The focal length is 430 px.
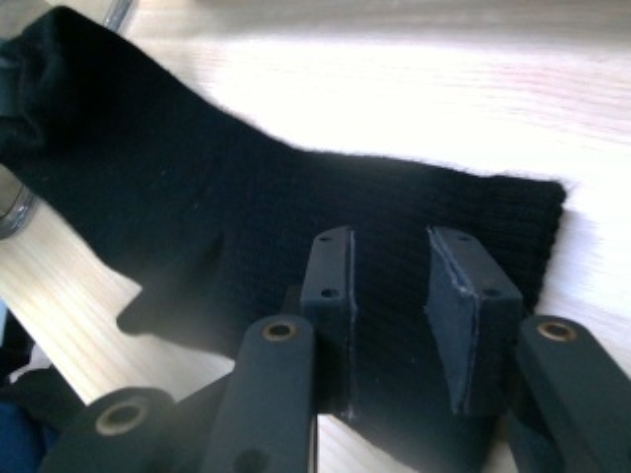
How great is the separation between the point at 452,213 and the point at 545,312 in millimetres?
31

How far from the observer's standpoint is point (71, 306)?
0.708 feet

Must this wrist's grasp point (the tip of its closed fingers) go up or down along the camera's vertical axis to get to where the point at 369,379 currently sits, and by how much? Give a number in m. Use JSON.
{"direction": "down", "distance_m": 0.025}

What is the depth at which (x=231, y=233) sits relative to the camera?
0.158 metres

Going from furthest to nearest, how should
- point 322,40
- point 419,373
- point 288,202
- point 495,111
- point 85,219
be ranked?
1. point 85,219
2. point 322,40
3. point 288,202
4. point 495,111
5. point 419,373

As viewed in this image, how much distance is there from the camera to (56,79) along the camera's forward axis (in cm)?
20.0

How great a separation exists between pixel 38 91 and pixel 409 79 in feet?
0.535

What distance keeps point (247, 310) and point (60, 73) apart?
0.481ft

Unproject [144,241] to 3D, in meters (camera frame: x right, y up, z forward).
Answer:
(-0.073, -0.002, 0.191)

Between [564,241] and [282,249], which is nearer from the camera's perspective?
[564,241]

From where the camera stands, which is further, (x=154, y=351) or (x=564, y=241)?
(x=154, y=351)

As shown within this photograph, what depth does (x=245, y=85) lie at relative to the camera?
18.7cm

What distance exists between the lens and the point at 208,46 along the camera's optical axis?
21.4 centimetres

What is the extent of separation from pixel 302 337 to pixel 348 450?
0.197ft

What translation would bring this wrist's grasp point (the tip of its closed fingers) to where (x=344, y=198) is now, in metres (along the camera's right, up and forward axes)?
(-0.010, 0.020, 0.015)

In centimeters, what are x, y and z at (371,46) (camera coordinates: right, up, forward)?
(2.0, 6.8, 15.2)

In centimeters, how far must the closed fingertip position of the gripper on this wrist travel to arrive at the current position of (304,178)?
4.8

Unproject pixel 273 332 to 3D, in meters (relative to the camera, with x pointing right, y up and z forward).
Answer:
(-0.006, -0.015, 0.068)

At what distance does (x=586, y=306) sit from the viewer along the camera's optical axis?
0.301 ft

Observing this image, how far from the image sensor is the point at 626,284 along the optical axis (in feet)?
0.290

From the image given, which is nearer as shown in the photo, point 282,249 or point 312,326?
point 312,326

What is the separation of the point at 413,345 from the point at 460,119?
69 millimetres

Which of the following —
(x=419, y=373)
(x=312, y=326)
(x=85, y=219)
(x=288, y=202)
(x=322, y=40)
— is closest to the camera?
(x=312, y=326)

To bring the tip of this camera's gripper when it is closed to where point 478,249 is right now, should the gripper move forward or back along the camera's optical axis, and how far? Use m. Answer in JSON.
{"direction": "back", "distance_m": 0.028}

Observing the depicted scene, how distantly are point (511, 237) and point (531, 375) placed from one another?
0.128 ft

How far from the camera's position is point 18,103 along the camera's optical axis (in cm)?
19.9

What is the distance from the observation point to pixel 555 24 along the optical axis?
0.114 metres
